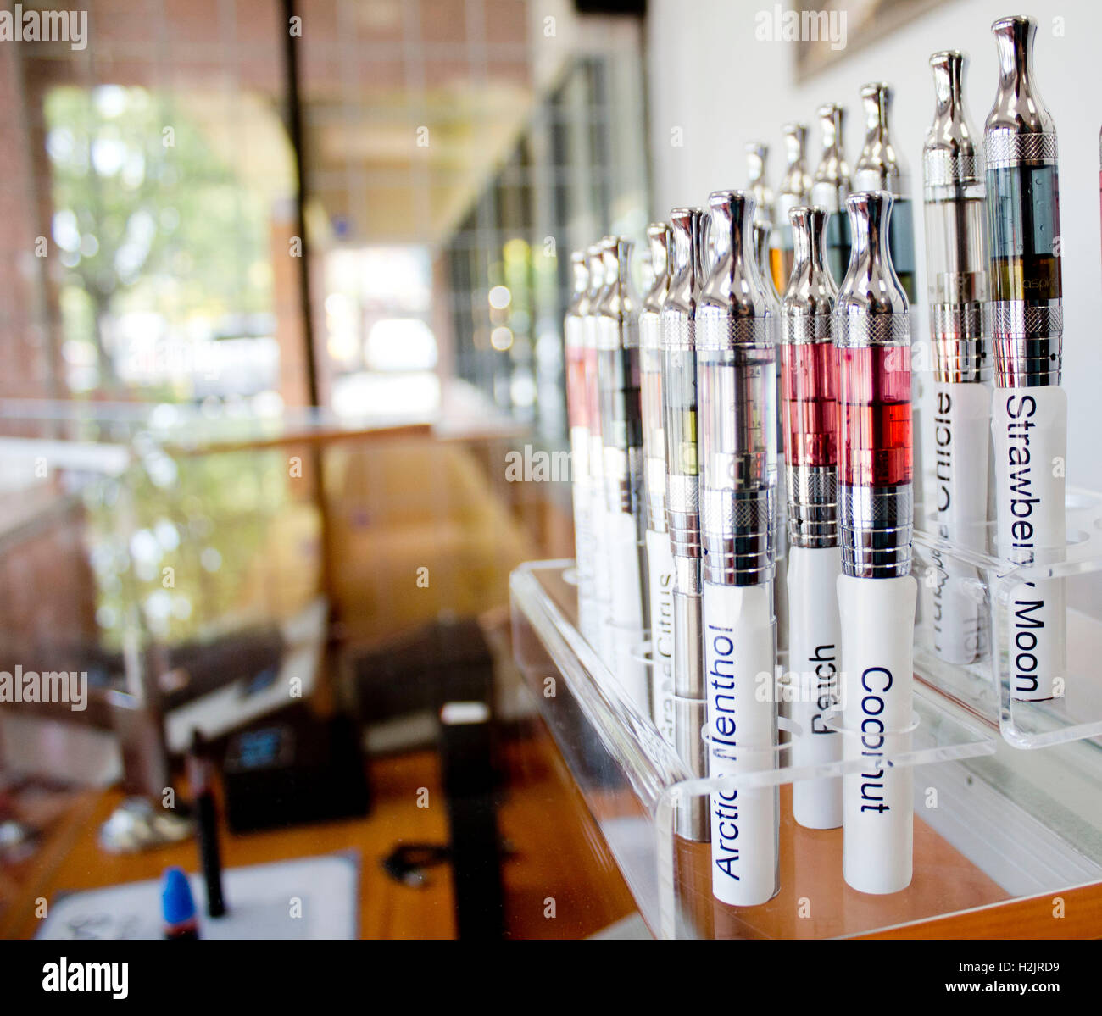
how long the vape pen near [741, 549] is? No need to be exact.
About 6 in
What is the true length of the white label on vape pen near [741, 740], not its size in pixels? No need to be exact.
About 3 in
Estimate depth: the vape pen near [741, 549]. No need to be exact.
About 13 in
